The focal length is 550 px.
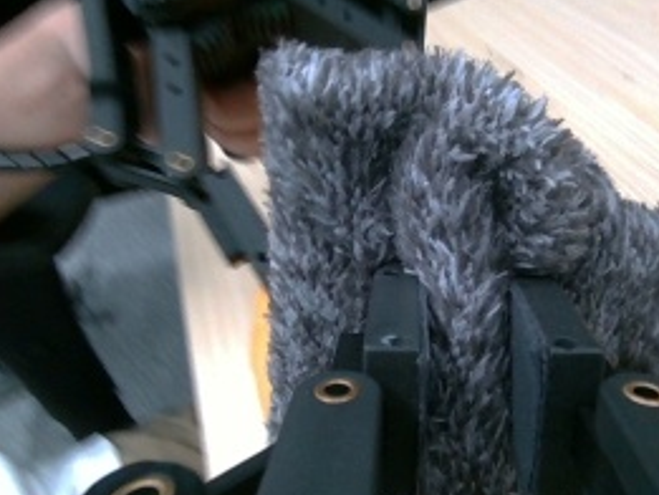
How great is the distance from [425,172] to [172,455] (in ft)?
1.162

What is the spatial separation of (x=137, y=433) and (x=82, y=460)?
0.037m

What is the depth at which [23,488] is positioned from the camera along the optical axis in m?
0.363

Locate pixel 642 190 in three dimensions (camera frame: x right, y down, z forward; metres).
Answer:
(0.182, -0.033, 0.299)

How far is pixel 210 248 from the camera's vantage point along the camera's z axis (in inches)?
15.02

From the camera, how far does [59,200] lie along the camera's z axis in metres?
0.408

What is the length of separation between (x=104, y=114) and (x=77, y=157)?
17.7 centimetres

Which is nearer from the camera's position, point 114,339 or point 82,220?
point 82,220

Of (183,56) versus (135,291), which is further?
(135,291)

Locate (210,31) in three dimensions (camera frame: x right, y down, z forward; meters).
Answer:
(-0.037, -0.068, 0.182)

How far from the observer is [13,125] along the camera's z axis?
1.063 feet

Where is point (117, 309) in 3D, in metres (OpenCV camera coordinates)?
(-0.523, 0.156, 1.450)

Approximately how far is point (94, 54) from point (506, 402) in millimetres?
154

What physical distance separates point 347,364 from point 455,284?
2.1cm

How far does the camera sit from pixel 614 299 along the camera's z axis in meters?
0.088

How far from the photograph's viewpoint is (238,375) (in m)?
0.302

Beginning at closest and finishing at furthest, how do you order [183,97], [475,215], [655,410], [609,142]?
[655,410] → [475,215] → [183,97] → [609,142]

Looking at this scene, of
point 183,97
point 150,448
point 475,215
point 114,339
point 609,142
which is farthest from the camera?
point 114,339

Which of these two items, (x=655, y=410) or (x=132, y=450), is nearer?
(x=655, y=410)

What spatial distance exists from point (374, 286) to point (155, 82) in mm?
120

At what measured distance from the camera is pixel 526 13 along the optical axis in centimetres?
48.2

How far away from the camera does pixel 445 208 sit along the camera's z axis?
8.1 cm

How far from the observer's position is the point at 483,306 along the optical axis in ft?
0.275
